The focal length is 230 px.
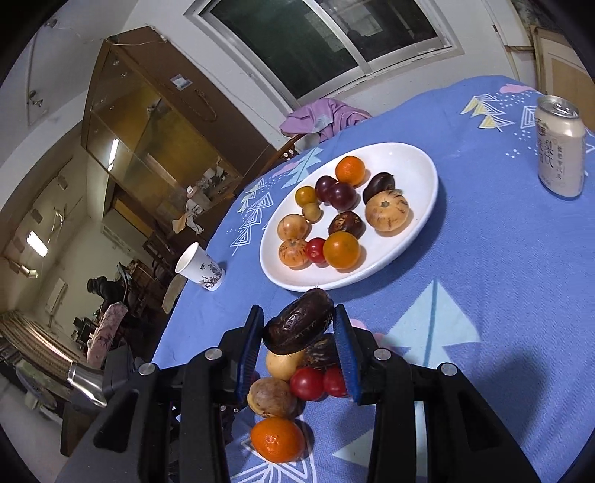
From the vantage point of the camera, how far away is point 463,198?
199mm

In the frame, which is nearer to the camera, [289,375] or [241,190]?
[289,375]

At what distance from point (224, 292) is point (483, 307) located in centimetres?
38.7

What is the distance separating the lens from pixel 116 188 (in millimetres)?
2831

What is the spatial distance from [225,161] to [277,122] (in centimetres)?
46.3

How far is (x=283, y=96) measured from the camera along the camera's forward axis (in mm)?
1265

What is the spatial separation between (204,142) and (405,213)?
1213 millimetres

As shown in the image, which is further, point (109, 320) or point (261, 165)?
point (109, 320)

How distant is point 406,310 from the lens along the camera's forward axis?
17.9 centimetres

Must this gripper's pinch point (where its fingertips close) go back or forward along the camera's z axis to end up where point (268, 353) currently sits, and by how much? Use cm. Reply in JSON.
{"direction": "forward", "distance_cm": 7.9}

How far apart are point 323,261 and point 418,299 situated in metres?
0.112

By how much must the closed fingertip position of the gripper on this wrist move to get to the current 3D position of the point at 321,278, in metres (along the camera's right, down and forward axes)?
(0.024, -0.008, 0.123)

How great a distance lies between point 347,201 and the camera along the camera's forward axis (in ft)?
0.951

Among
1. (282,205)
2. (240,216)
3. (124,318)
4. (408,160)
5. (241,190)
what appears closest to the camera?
(408,160)

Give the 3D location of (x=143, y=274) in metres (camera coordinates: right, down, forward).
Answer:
(-3.117, 0.428, 3.806)

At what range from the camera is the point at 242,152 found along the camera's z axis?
125.5 centimetres

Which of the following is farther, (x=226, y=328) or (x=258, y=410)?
(x=226, y=328)

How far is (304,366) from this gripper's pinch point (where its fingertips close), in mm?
87

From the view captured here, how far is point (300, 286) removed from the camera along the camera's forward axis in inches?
9.12

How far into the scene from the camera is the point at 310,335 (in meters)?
0.107

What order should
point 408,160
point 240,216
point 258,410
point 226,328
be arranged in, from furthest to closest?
point 240,216 > point 226,328 > point 408,160 > point 258,410

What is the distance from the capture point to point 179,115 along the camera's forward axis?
937 millimetres

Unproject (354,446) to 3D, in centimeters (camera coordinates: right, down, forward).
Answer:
(4.4, 15.1, 12.7)

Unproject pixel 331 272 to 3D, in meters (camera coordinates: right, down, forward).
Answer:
(0.036, 0.022, 0.251)

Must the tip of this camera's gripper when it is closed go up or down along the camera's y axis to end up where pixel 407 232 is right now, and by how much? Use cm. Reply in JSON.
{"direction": "up", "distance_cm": 5.8}

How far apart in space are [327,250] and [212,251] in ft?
1.368

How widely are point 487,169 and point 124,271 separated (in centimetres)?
395.2
